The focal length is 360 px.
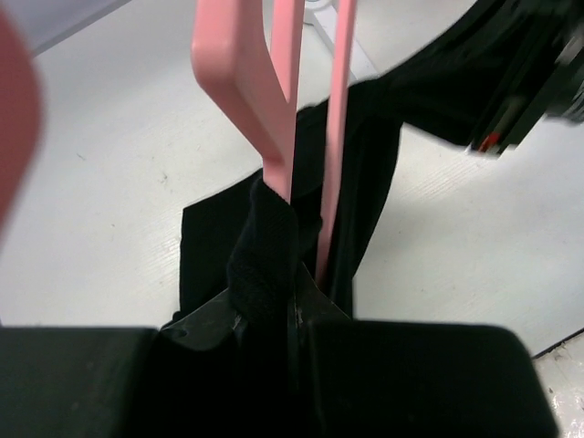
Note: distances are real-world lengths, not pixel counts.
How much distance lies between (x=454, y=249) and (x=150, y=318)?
387 millimetres

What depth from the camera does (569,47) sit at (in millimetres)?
161

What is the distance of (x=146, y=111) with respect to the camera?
50.2 cm

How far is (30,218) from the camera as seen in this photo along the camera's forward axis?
494mm

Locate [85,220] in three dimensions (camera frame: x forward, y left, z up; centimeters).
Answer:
(48.4, 27.8, 0.6)

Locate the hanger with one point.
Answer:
(274, 137)

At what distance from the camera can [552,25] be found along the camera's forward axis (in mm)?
158

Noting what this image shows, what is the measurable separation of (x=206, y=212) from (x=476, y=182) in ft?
1.10

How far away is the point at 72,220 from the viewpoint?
19.14 inches

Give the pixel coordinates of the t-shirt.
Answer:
(365, 173)

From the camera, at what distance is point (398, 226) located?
1.432ft

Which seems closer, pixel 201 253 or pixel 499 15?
pixel 499 15

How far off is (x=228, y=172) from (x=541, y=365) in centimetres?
43.4

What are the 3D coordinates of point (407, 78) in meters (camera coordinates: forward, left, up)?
(0.224, -0.075, 0.093)

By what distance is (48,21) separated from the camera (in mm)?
535

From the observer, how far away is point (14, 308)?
0.47 metres

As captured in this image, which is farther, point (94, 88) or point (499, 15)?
point (94, 88)

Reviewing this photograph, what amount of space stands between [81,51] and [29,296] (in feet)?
1.20

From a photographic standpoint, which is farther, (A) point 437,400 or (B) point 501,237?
(B) point 501,237
